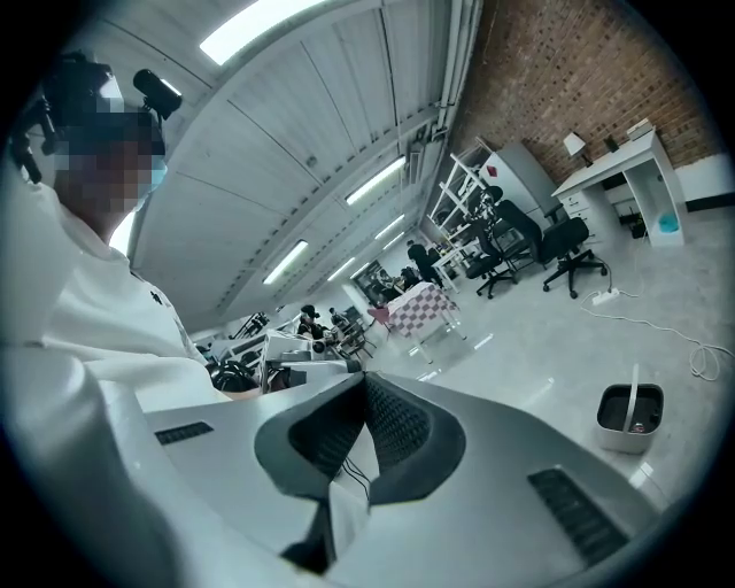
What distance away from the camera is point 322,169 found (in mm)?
2090

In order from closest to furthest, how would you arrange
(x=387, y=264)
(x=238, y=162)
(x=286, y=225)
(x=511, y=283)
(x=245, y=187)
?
(x=238, y=162), (x=245, y=187), (x=511, y=283), (x=286, y=225), (x=387, y=264)

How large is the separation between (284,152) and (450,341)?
302.3 cm

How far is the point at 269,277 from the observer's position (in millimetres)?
3029

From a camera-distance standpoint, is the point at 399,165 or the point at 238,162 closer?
the point at 238,162

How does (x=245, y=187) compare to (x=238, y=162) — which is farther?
(x=245, y=187)

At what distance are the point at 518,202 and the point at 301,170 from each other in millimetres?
2833

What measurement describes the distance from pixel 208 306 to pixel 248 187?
110.35 inches

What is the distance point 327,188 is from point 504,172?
96.32 inches

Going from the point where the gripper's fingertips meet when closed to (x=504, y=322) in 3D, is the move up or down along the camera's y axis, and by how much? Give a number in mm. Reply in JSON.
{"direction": "down", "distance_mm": 244}

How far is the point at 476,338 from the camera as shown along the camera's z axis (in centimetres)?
172.8

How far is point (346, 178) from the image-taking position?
2327mm

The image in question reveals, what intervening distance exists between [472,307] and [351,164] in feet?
9.38

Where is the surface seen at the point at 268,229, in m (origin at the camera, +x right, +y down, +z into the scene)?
(-1.620, -1.054, 2.465)

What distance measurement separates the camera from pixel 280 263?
2919mm

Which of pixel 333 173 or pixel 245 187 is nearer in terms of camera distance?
pixel 245 187

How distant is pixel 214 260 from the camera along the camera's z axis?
2.10 meters

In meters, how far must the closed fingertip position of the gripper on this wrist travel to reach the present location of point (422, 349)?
2.06

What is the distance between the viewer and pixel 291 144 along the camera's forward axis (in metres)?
1.43

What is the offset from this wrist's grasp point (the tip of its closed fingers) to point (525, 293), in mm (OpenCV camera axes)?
(1833, -62, 1489)

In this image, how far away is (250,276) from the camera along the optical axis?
2.92 m

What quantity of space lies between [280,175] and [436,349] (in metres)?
3.00

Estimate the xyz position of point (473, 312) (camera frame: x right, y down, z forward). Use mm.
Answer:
(1508, 269, 2236)

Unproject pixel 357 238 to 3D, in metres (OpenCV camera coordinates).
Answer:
(-0.313, -1.657, 4.955)

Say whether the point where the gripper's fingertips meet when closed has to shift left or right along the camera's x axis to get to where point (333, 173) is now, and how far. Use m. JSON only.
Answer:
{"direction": "left", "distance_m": 0.527}

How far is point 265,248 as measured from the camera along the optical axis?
2738 millimetres

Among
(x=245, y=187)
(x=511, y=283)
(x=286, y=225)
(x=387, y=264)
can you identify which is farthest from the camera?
(x=387, y=264)
